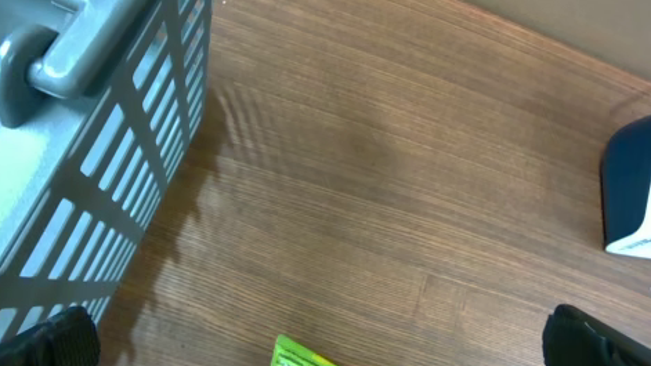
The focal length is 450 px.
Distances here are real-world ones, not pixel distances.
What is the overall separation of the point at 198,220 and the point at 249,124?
0.093 m

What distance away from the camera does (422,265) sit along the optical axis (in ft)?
1.252

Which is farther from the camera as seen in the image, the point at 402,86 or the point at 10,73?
the point at 402,86

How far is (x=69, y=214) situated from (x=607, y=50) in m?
0.517

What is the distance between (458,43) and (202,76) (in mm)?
282

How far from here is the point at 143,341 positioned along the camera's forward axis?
33.1 centimetres

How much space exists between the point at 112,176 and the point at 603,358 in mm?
176

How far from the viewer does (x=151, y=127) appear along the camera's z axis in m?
0.211

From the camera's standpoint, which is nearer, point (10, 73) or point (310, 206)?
point (10, 73)

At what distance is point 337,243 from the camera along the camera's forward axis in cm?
37.5

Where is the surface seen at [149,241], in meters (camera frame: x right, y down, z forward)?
(-0.137, 0.045, 0.350)

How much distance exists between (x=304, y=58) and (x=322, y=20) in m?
0.047

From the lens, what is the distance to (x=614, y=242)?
0.399 metres

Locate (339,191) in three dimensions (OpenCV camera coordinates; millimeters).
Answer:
(12, 7, 387)

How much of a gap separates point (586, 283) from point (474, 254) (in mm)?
109

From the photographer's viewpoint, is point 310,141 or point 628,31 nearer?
point 310,141

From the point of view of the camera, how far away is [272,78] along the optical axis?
1.328 ft

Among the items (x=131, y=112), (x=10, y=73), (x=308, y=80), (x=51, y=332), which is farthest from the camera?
(x=308, y=80)

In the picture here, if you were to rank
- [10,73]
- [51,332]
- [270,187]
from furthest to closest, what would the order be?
[270,187]
[10,73]
[51,332]

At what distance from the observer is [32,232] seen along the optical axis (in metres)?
0.127

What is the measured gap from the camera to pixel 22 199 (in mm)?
118

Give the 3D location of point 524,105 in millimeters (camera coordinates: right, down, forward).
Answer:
(197, -77, 442)

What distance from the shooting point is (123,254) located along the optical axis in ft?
0.906
